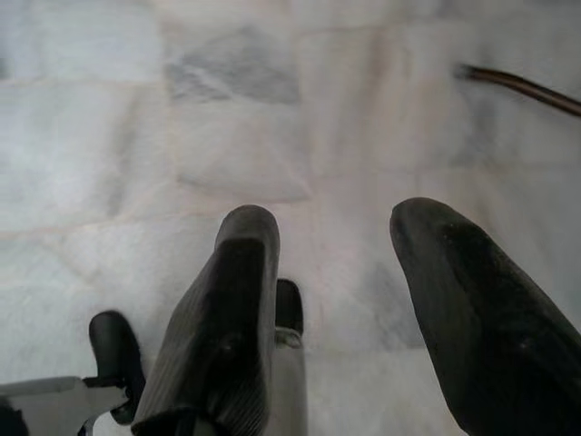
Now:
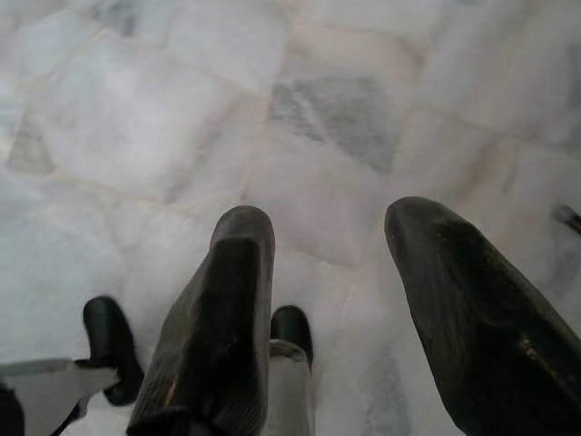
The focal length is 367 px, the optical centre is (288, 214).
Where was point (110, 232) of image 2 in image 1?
[68, 269]
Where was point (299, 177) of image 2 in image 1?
[222, 140]
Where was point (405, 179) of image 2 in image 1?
[317, 100]
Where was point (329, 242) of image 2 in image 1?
[276, 184]
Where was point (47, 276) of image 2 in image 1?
[24, 338]
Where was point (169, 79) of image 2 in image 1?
[62, 103]
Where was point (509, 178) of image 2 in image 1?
[405, 61]
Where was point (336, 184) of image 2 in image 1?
[259, 131]
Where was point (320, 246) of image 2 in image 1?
[269, 192]
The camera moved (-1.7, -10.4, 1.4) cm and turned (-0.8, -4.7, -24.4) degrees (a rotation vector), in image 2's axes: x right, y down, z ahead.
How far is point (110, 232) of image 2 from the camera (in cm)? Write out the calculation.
Same point in image 1: (68, 269)
Lens distortion: small
With the camera's turn undone = (68, 269) rotated by (0.8, 4.7, 24.4) degrees = (105, 176)
Parallax in y = 176 − 232 = -56 px
Pixels from centre = 176 − 214 = -38 px
Depth = (focal length × move down − pixels from centre × move ahead) / parallax = (367 × (-10.4) − (-38) × 1.4) / (-56) = (-3816.8 − (-53.2)) / (-56) = -3763.6 / (-56) = 67.2 cm
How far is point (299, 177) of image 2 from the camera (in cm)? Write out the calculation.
Same point in image 1: (222, 140)
Lens distortion: small
With the camera's turn undone = (222, 140) rotated by (0.8, 4.7, 24.4) degrees = (289, 121)
Parallax in y = 121 − 177 = -56 px
Pixels from centre = 121 − 214 = -93 px
Depth = (focal length × move down − pixels from centre × move ahead) / parallax = (367 × (-10.4) − (-93) × 1.4) / (-56) = (-3816.8 − (-130.2)) / (-56) = -3686.6 / (-56) = 65.8 cm
